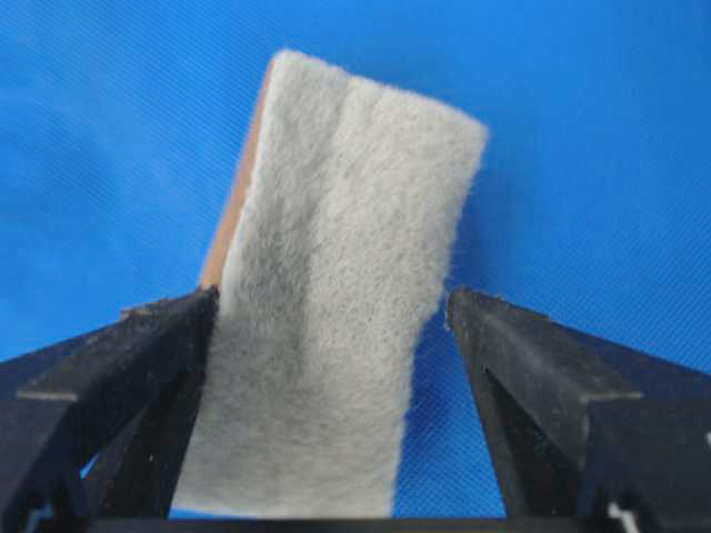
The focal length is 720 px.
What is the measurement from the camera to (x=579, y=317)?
0.661 ft

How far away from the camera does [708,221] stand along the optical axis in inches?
8.12

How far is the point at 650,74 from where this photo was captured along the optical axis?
0.213 metres

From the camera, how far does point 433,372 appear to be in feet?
0.655

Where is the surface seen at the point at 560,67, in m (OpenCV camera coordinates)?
(0.062, -0.062, 0.214)

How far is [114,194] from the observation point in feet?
0.682

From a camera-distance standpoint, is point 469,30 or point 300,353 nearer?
point 300,353

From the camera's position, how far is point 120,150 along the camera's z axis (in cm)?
21.0

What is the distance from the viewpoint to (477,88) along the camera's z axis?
213 mm

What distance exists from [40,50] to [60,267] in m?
0.066

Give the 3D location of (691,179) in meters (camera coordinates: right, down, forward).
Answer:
(0.098, -0.028, 0.208)

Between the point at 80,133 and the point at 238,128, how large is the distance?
0.046 metres

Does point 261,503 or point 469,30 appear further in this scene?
point 469,30

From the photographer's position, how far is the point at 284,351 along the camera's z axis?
176 mm

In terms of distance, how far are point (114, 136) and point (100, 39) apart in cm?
3.1

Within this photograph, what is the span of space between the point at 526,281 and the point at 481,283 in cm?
1.3

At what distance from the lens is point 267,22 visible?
216 millimetres

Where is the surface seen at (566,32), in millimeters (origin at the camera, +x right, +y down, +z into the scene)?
(64, -73, 216)

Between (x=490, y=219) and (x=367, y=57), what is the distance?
0.061 metres

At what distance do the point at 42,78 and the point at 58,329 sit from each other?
7.5 cm
